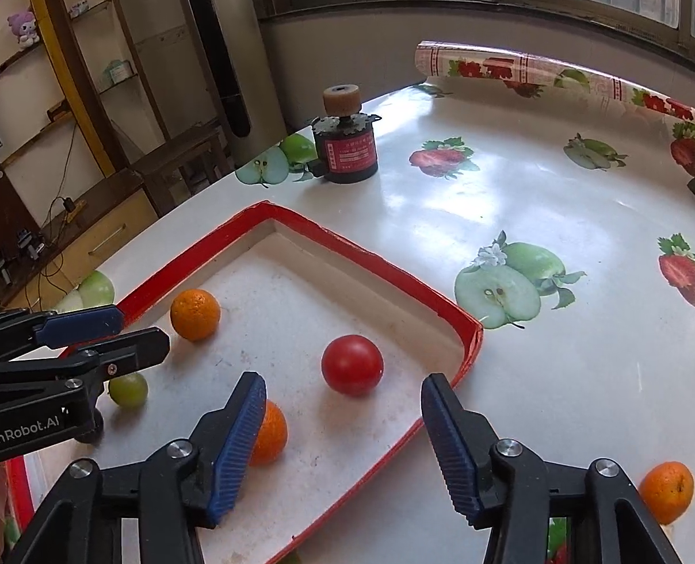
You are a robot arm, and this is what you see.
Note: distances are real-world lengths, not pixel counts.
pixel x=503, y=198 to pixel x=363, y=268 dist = 155mm
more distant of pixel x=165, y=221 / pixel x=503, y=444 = Pixel x=165, y=221
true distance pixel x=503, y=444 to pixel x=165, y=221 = 333mm
